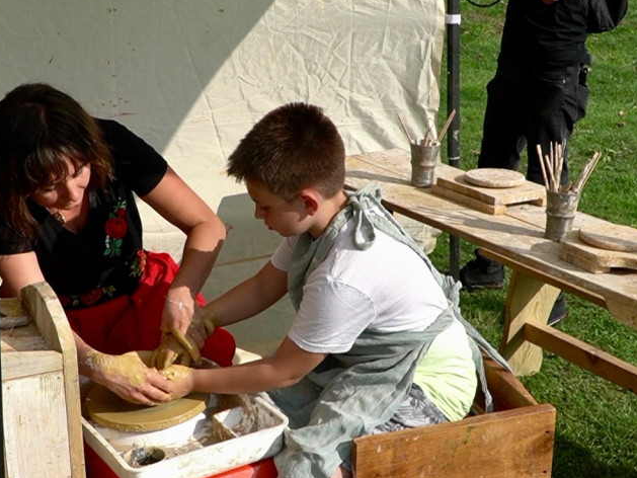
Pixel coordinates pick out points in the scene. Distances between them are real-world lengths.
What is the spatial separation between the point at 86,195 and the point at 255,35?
1.24 m

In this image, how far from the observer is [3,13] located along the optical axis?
3.11 metres

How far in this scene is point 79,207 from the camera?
264cm

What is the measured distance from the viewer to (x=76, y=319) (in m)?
2.65

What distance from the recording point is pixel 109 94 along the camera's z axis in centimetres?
335

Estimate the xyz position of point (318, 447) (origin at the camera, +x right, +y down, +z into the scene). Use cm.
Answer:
(0, 45, 201)

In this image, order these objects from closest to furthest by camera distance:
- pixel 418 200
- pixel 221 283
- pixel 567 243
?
pixel 567 243 → pixel 418 200 → pixel 221 283

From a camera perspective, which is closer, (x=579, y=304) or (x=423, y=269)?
(x=423, y=269)

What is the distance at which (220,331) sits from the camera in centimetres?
270

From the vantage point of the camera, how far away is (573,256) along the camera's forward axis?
8.32 feet

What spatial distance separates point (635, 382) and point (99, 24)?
7.15 feet

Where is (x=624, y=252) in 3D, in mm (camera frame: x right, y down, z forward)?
(804, 37, 2514)

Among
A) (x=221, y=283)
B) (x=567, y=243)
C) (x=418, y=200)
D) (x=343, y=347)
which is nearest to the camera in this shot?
(x=343, y=347)

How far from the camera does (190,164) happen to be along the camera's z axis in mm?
3602

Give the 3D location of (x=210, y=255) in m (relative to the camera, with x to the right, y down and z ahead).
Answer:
(-0.31, 0.05, 2.67)

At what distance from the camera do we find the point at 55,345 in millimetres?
1837

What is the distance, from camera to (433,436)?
2.09 m

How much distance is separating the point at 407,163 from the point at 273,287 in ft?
3.96

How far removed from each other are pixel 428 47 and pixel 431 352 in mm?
1934

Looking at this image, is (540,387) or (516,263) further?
(540,387)

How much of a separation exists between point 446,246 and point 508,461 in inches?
112

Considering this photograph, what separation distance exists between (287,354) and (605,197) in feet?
13.4

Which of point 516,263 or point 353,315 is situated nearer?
point 353,315
